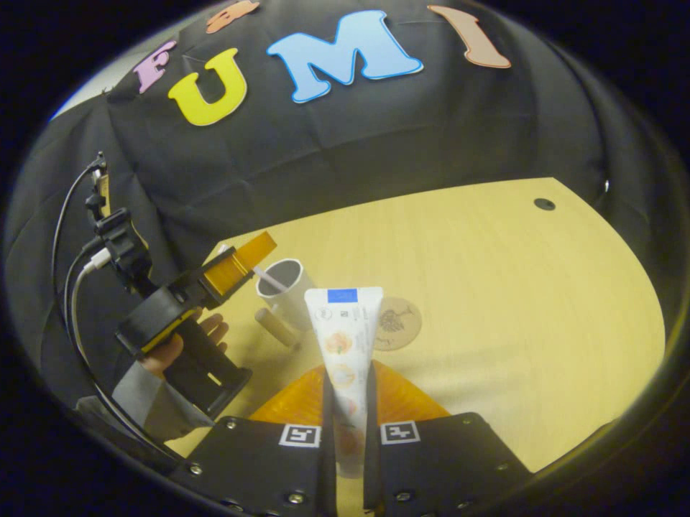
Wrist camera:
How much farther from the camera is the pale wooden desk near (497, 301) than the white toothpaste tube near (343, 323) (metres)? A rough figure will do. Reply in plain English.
The range offset of the pale wooden desk near (497, 301) beyond the white toothpaste tube near (343, 323) is 0.16m.
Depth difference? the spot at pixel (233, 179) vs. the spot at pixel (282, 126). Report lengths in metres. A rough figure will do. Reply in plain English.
Taking the spot at pixel (282, 126) as the reference, the spot at pixel (233, 179) is farther away by 0.12m.
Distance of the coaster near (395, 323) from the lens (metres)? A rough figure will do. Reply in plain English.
The coaster near (395, 323) is at a depth of 0.30m.
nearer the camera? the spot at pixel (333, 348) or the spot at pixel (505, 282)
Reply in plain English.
Looking at the spot at pixel (333, 348) and the spot at pixel (505, 282), what sits nearer the lens is the spot at pixel (333, 348).
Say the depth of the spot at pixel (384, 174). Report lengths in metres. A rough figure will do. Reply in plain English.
The z-distance from the camera to the spot at pixel (384, 174) is 0.57m.
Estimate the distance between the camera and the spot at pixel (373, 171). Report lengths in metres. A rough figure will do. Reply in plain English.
The spot at pixel (373, 171) has a depth from the camera of 0.57m.
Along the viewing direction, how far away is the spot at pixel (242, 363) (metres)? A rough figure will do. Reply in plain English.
From the viewpoint of this photo, the spot at pixel (242, 363) is 0.32m away.
